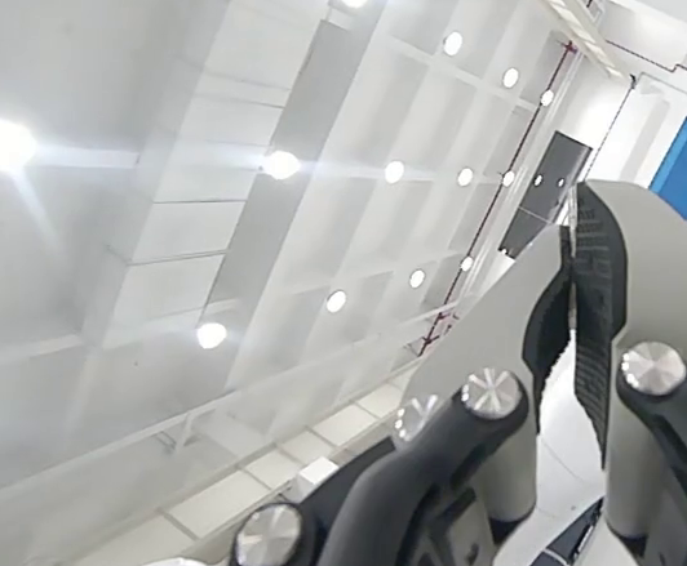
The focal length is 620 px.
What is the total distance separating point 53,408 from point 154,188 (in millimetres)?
1602

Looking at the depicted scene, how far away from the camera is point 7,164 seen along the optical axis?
3.62 m

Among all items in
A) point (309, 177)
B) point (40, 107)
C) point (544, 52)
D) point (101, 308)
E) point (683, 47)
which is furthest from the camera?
point (544, 52)

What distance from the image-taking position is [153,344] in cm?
485.8

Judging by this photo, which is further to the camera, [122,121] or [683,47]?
[683,47]

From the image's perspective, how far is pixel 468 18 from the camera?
525.7cm

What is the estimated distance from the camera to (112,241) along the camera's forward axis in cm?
427.7

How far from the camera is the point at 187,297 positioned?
186.62 inches

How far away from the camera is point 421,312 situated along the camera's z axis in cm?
711.2

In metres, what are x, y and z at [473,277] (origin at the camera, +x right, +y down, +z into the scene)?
(1.516, -0.060, 7.147)

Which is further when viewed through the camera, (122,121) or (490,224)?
(490,224)

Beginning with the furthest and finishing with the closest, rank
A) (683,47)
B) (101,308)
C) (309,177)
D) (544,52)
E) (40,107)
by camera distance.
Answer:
(544,52) → (683,47) → (309,177) → (101,308) → (40,107)

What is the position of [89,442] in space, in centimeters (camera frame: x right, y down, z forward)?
(-167.2, 107.9, 493.3)

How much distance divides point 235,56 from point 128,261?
4.605ft

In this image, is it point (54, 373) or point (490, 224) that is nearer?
point (54, 373)

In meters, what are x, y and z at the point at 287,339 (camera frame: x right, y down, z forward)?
(-0.442, 0.489, 5.932)

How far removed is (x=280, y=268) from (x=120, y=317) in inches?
51.34

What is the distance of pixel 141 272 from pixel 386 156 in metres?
2.19

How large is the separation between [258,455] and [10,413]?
2.48m

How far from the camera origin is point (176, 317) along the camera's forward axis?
4.77 metres

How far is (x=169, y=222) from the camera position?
169.48 inches

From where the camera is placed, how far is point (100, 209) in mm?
4091

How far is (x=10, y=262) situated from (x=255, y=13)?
193.0cm
